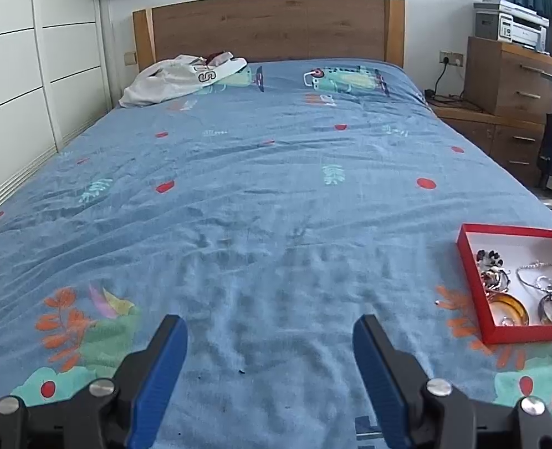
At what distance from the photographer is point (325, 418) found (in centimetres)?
28.7

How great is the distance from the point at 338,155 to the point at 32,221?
2.379ft

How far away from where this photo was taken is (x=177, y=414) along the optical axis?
0.292 metres

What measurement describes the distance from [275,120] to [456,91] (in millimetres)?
1503

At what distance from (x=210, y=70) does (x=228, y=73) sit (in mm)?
86

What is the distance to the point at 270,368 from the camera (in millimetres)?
337

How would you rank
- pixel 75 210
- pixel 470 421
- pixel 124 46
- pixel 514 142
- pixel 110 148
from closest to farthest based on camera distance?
pixel 470 421
pixel 75 210
pixel 110 148
pixel 514 142
pixel 124 46

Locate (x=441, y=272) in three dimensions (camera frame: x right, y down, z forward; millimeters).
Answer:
(235, 66, 439)

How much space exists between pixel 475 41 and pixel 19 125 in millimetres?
2422

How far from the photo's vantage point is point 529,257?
0.443m

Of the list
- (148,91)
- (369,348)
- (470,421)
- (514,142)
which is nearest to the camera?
(470,421)

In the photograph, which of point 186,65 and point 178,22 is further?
point 178,22

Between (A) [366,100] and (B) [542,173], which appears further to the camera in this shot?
(B) [542,173]

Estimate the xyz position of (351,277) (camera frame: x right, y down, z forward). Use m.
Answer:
(0.100, 0.069, 0.440)

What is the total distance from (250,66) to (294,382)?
1.540 meters

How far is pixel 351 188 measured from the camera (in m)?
0.648

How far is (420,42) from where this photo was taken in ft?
5.534

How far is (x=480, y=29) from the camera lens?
1.522 meters

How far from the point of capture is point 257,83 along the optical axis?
4.709ft

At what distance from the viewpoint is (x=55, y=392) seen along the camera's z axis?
0.980ft

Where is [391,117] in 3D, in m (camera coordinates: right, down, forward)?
(0.397, -0.370, 1.090)

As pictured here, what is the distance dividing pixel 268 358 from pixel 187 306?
130 mm

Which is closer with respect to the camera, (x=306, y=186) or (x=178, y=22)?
(x=306, y=186)
